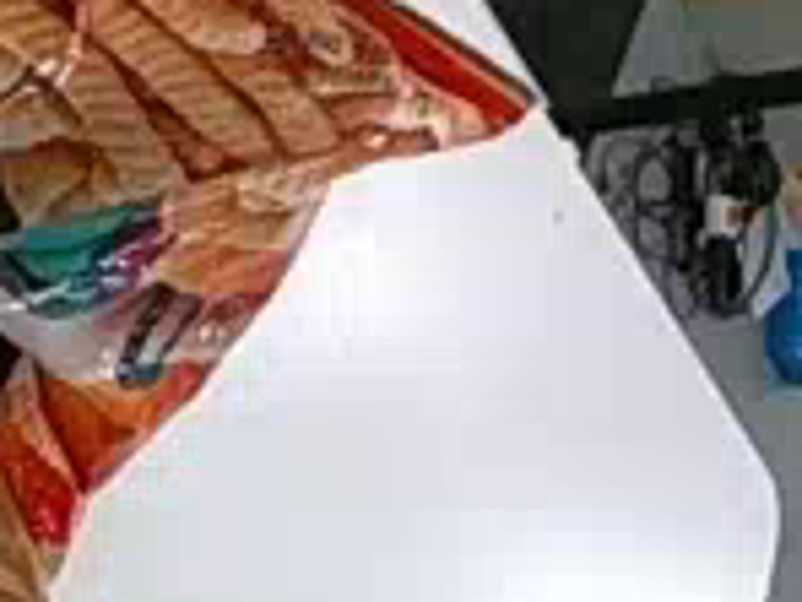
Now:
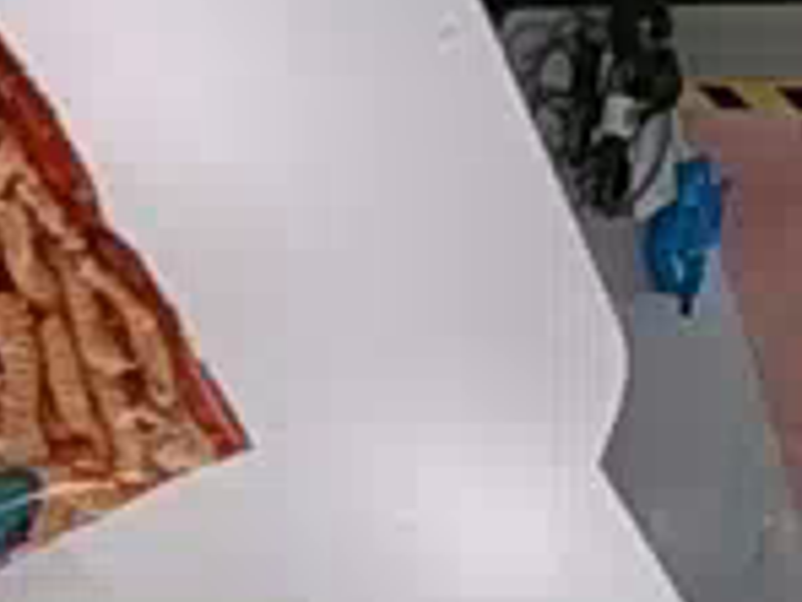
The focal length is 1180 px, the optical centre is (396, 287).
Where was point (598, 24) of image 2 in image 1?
[688, 128]
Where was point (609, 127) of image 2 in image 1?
[714, 229]
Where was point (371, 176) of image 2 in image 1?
[502, 371]
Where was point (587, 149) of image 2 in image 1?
[694, 253]
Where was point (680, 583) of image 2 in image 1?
out of view
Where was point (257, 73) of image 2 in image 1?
[383, 296]
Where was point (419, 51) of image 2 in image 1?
[533, 240]
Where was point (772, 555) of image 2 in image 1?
out of view
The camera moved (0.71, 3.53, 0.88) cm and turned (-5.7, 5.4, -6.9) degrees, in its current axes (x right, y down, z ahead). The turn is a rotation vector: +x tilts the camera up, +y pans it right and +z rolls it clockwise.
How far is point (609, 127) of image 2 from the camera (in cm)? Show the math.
In image 1: (714, 229)
Lens distortion: small
With the camera's turn undone = (714, 229) rotated by (5.7, -5.4, 6.9) degrees = (611, 145)
Disparity in y = 145 − 127 = 18 px
Pixels from centre = 145 − 287 = -142 px
Depth = (focal length × move down − pixels from centre × move ahead) / disparity = (1180 × 3.53 − (-142) × 0.88) / 18 = (4165.4 − (-124.96)) / 18 = 4290.36 / 18 = 238.4 cm
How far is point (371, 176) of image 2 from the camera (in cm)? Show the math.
In image 1: (502, 371)
Lens distortion: small
With the camera's turn undone = (502, 371) rotated by (5.7, -5.4, 6.9) degrees = (387, 259)
Disparity in y = 259 − 176 = 83 px
Pixels from centre = 259 − 287 = -28 px
Depth = (focal length × move down − pixels from centre × move ahead) / disparity = (1180 × 3.53 − (-28) × 0.88) / 83 = (4165.4 − (-24.64)) / 83 = 4190.04 / 83 = 50.5 cm
